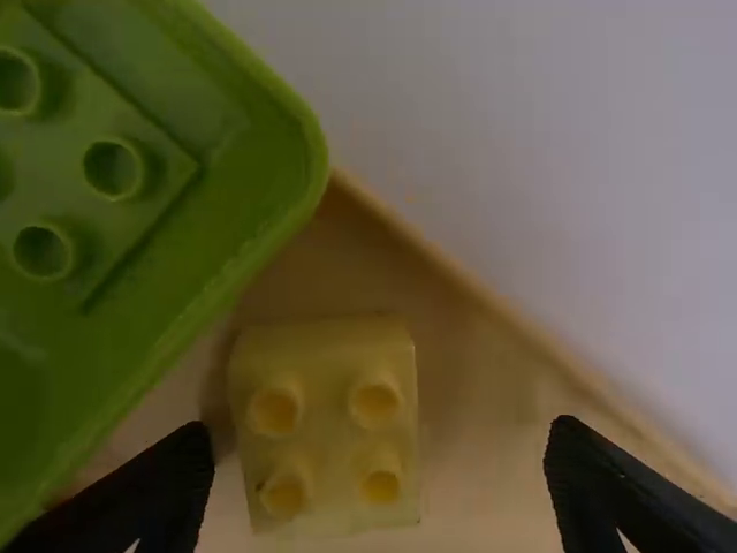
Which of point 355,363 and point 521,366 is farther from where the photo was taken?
point 521,366

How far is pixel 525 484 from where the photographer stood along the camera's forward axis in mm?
109

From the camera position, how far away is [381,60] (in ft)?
0.286

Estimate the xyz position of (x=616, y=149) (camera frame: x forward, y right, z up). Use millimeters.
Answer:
(94, 50, 28)

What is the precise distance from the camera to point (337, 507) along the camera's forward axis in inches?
3.29

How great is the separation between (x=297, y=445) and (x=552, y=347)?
59mm

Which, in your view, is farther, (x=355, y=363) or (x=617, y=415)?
(x=617, y=415)

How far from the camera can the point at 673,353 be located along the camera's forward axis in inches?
4.21

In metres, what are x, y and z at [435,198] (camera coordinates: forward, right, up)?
(0.094, 0.012, 0.017)

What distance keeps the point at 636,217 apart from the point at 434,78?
0.175 ft

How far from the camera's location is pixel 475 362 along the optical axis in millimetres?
100

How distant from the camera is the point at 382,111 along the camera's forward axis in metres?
0.090

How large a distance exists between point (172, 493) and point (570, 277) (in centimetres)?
9.0

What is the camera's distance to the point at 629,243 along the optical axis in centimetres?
10.0

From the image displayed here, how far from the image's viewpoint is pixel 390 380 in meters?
0.078

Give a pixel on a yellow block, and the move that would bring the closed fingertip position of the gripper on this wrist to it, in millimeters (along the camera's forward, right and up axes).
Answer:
(328, 427), offset (-15, -9, 8)

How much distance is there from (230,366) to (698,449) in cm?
11.7
